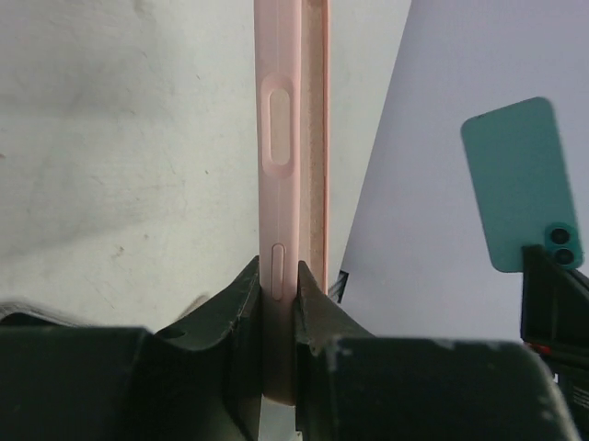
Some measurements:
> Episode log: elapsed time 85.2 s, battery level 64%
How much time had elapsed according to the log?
The elapsed time was 85.2 s.
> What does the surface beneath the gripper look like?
It is a pale, off-white surface with small dark marks and scuffs.
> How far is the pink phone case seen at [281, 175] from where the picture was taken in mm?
97 millimeters
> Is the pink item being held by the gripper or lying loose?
Held by the gripper
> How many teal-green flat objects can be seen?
Just one
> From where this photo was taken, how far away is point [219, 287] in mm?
428 millimeters
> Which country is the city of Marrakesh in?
Morocco
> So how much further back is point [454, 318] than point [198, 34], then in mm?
565 millimeters
